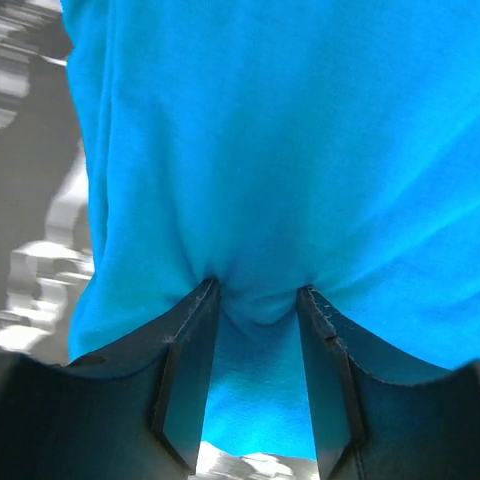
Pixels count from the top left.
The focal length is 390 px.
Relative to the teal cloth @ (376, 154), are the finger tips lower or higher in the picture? lower
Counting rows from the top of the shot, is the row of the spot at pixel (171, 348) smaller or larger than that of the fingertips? larger
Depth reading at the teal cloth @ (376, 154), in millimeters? 123mm
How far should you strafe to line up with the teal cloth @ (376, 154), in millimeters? right by 38mm
